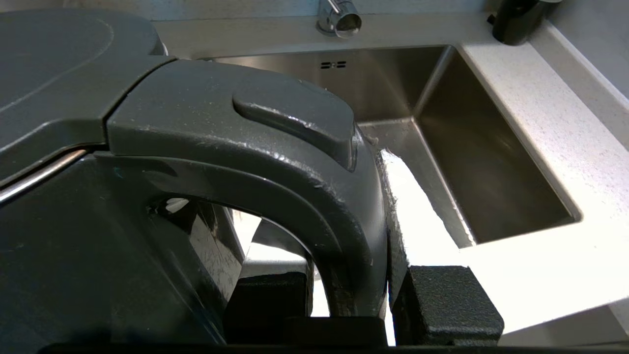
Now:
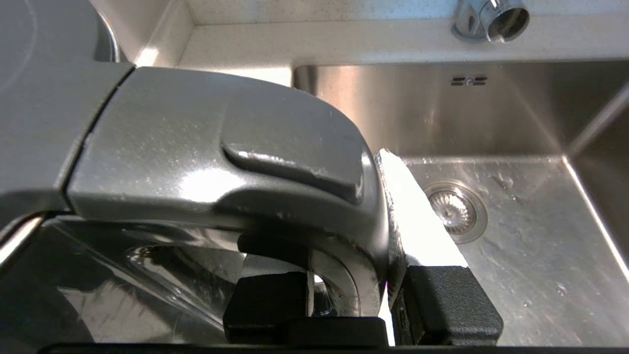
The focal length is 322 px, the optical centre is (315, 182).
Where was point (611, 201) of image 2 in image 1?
[438, 145]
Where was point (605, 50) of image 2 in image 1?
[418, 40]
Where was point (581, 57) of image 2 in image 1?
[404, 45]
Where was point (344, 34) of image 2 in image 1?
[232, 30]
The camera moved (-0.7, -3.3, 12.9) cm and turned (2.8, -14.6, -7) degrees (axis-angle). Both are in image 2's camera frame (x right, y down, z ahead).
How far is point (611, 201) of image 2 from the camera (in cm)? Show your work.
Match in image 1: (438, 145)
Lens distortion: small
With the camera's turn undone = (438, 145) rotated by (-2.8, 14.6, 7) degrees = (547, 180)
Disparity in x = 547 − 611 = -64 px
Pixels from centre = 547 − 315 = 232 px
Depth = (focal length × move right − pixels from centre × move ahead) / disparity = (322 × (-0.7) − 232 × 12.9) / (-64) = (-225.4 − 2992.8) / (-64) = -3218.2 / (-64) = 50.3 cm
